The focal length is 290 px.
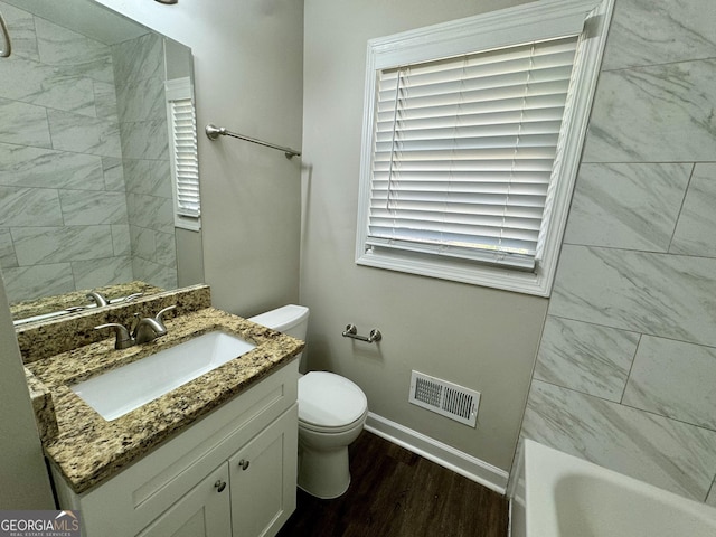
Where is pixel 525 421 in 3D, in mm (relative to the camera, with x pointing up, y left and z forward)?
(-717, -786, 1359)

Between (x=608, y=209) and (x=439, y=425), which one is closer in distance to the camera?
(x=608, y=209)

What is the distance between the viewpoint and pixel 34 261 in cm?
85

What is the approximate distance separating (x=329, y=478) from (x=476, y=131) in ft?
5.74

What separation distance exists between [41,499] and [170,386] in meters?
0.43

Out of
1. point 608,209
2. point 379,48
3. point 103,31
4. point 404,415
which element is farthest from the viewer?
point 404,415

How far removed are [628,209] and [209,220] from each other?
1674 mm

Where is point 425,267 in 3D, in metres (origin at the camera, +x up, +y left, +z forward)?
(0.00, -0.34, 1.47)

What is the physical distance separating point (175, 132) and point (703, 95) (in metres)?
1.82

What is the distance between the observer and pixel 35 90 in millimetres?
795

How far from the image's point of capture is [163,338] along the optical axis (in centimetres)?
106

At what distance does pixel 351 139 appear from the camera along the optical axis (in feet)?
5.12

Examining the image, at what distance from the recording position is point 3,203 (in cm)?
78

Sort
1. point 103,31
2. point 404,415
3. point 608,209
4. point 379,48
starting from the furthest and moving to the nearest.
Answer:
1. point 404,415
2. point 379,48
3. point 608,209
4. point 103,31

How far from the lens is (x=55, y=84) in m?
0.83

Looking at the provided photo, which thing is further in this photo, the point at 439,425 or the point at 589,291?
the point at 439,425

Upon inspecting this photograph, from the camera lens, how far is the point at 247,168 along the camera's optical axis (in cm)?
143

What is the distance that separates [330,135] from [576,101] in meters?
1.12

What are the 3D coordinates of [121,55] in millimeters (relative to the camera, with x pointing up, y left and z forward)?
(698, 775, 948)

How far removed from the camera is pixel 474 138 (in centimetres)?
129

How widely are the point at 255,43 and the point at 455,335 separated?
1.70 m

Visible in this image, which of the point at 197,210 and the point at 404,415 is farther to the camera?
the point at 404,415

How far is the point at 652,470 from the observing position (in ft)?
3.77
